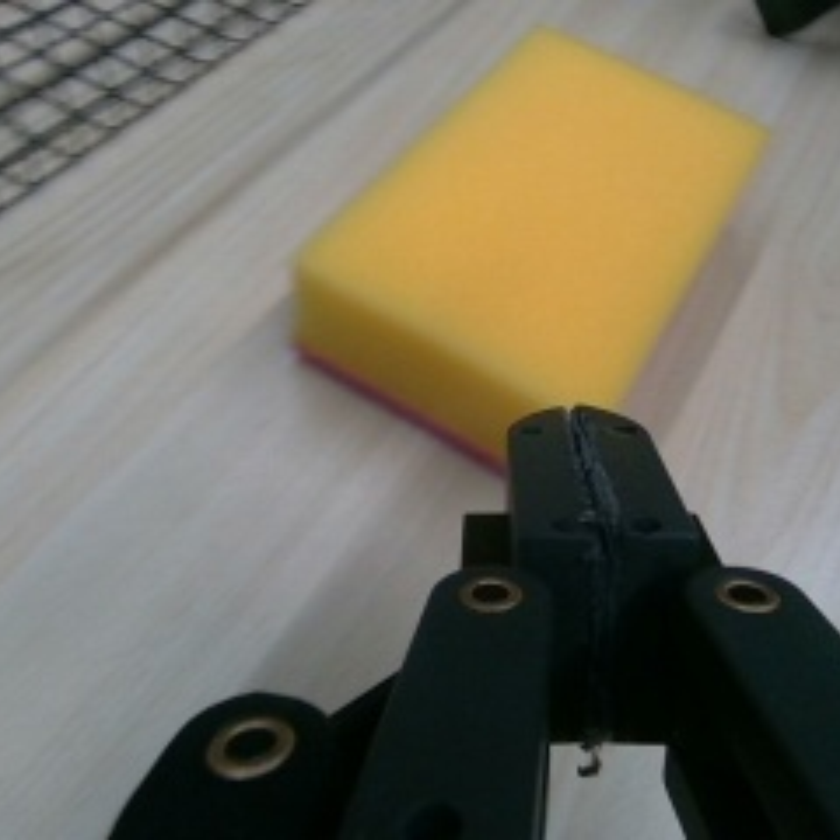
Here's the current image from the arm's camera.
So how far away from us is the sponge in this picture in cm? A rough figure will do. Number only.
16

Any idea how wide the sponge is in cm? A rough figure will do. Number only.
7

